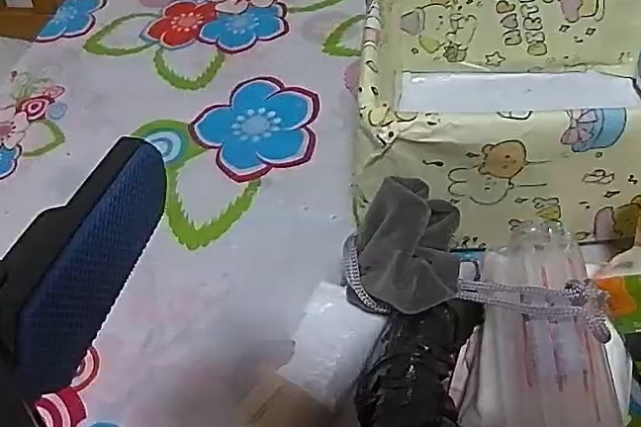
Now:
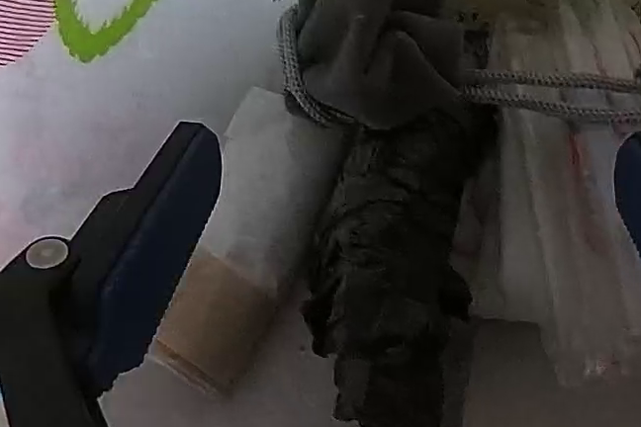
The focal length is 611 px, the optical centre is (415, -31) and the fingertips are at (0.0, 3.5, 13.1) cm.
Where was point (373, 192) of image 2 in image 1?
[402, 349]
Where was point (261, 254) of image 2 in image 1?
[325, 384]
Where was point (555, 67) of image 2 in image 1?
[518, 281]
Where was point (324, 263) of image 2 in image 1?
[369, 389]
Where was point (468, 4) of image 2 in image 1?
[471, 232]
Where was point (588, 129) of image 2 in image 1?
[534, 319]
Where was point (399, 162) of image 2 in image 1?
[418, 332]
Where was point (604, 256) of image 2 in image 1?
[537, 391]
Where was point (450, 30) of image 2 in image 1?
[454, 258]
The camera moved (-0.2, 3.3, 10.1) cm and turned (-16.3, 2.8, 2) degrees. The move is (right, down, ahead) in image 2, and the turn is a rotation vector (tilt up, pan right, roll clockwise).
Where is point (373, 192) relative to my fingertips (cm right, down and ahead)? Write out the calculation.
In image 1: (402, 349)
Lens distortion: too large to triangulate
Depth by eye ≈ 12.9 cm
Right of the camera ≈ -0.9 cm
Down from the camera ≈ 5.0 cm
From the fingertips = (right, down, depth) - fingertips = (-0.9, 5.0, 12.9) - (0.0, 3.5, 13.1) = (-0.9, 1.5, -0.2) cm
If I closed now, would that point be between the fingertips? maybe
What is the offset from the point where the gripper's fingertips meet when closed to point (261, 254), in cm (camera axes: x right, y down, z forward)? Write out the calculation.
In image 1: (325, 384)
Lens distortion: too large to triangulate
Depth by eye ≈ 14.7 cm
Right of the camera ≈ -4.1 cm
Down from the camera ≈ 7.6 cm
From the fingertips = (right, down, depth) - fingertips = (-4.1, 7.6, 14.7) - (0.0, 3.5, 13.1) = (-4.1, 4.1, 1.6) cm
If I closed now, would that point be between the fingertips? no
